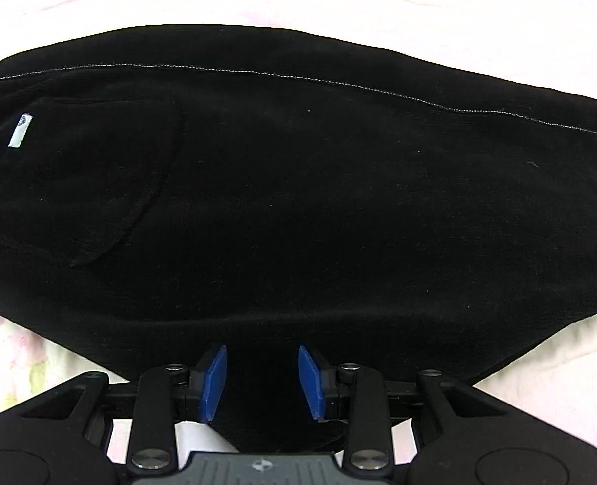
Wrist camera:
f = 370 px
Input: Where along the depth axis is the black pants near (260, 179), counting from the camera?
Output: 21.9 centimetres.
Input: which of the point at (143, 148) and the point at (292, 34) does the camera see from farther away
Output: The point at (292, 34).
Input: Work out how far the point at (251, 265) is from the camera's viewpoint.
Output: 19.2 centimetres.
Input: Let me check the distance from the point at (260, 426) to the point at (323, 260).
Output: 9.1 centimetres.
